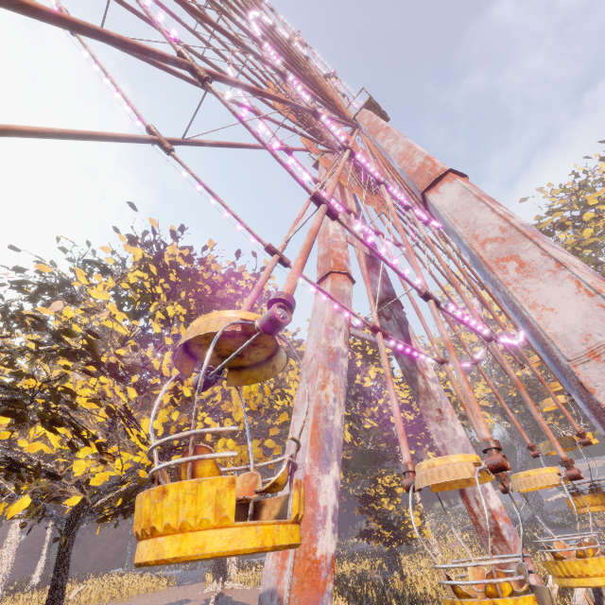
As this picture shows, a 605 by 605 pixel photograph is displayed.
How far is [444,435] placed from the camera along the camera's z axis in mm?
14344

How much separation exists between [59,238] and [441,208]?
51.0 feet

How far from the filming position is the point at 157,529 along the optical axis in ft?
8.49

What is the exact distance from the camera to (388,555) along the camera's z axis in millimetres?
30859

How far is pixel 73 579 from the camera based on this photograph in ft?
138

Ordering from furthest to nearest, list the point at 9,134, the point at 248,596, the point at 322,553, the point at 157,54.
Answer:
the point at 248,596, the point at 322,553, the point at 157,54, the point at 9,134

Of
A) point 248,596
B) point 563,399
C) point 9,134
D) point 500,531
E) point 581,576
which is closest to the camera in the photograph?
point 9,134

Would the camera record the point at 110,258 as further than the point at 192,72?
Yes

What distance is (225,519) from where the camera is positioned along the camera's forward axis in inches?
101

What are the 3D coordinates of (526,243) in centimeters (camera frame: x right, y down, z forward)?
(474, -125, 641)

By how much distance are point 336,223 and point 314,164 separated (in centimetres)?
797

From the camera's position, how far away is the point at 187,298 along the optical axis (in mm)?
15305

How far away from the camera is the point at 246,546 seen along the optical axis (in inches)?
98.8

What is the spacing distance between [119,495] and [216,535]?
59.3ft

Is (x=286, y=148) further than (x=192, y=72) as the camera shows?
Yes

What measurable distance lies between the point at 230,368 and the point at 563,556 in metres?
10.6

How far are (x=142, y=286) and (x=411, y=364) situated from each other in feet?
45.1

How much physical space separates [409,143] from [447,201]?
5290mm

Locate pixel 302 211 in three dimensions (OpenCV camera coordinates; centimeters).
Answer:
(-2, -346, 1148)

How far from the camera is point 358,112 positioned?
19.5 m

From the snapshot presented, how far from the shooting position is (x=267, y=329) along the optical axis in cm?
391

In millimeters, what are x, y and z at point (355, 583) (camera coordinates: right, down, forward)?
(4974, 26191, 28172)
